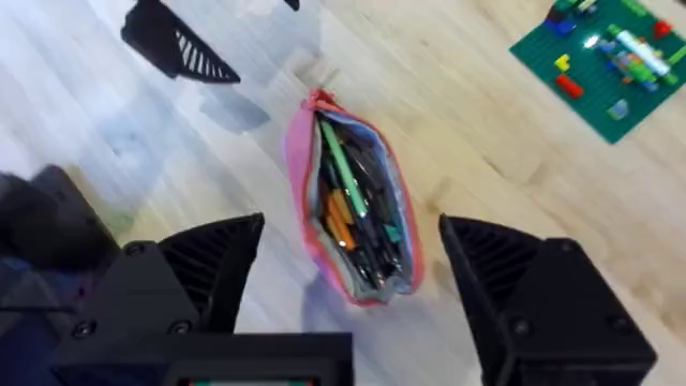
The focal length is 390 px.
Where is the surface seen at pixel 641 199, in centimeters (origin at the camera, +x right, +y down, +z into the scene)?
(31.6, 1.3, 42.1)

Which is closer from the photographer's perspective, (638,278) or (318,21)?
(638,278)

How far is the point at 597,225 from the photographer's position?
41.7 cm

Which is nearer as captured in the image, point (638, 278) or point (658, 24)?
point (638, 278)

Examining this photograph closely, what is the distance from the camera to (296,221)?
1.448ft

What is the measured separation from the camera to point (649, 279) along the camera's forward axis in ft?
1.316

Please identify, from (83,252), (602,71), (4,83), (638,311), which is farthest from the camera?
(4,83)

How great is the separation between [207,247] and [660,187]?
477 millimetres

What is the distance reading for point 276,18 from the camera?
50.6 cm

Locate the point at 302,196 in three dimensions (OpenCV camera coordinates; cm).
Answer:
(-4.1, 0.8, 35.5)

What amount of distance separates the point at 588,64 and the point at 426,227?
0.273 metres

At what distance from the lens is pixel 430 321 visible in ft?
1.335

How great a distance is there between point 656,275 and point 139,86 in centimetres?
62.6

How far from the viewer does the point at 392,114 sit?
1.523ft

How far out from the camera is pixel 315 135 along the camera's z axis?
367 millimetres

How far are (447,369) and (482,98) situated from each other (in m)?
0.302

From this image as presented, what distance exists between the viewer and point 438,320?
1.334 feet
